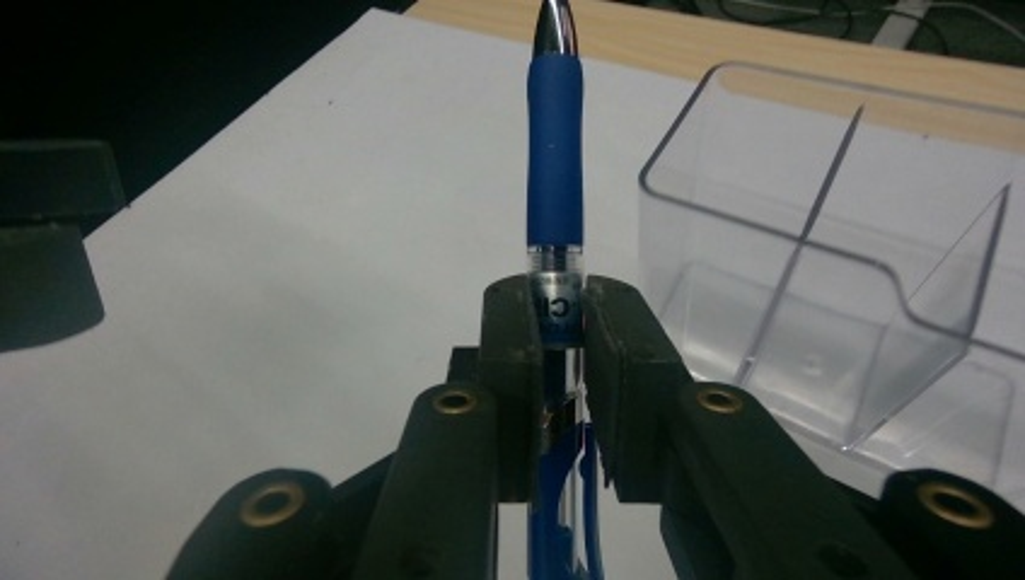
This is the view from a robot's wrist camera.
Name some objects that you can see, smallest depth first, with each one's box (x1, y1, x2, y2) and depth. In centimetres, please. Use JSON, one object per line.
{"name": "clear plastic organizer", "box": [641, 65, 1025, 510], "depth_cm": 11.6}
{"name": "white paper sheet", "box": [0, 12, 694, 580], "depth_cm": 27.4}

